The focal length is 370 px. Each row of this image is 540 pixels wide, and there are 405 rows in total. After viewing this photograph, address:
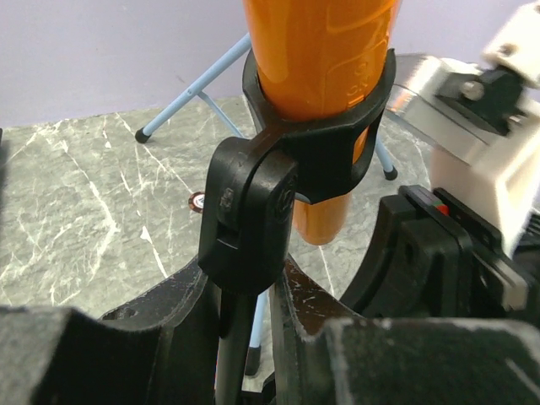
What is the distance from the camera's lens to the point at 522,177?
130 mm

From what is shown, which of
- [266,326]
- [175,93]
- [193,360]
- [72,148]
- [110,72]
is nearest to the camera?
[193,360]

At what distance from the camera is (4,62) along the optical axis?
495 mm

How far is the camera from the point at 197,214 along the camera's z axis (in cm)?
46.9

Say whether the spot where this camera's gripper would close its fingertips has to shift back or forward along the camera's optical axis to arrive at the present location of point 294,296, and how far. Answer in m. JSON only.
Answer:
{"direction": "back", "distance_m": 0.061}

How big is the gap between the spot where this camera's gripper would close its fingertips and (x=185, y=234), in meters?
0.307

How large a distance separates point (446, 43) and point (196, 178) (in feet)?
1.856

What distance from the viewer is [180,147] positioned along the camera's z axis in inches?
22.40

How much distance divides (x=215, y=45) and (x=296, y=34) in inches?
24.14

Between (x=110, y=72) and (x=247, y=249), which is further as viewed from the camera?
(x=110, y=72)

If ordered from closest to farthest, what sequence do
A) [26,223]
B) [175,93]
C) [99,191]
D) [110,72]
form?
[26,223], [99,191], [110,72], [175,93]

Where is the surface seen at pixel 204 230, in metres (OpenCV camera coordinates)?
(-0.017, 0.007, 0.096)

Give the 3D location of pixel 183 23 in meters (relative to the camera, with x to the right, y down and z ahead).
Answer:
(-0.140, -0.289, 0.584)

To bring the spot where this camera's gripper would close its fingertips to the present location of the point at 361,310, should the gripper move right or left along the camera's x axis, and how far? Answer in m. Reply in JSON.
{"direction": "right", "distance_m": 0.051}

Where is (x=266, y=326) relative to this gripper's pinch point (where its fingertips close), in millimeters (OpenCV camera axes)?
(5, 107, 220)

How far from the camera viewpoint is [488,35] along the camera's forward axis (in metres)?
0.648

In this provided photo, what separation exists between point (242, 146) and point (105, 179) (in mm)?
458

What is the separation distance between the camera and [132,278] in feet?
1.267

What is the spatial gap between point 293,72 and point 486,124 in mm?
78

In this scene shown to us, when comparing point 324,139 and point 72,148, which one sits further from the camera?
point 72,148

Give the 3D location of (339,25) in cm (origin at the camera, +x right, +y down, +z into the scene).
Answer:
(1.5, -3.8, 7.8)

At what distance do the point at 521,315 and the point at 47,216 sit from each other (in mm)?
468

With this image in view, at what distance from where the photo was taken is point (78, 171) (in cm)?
49.4

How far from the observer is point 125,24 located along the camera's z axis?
543 millimetres

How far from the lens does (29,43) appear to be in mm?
496

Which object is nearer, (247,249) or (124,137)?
(247,249)
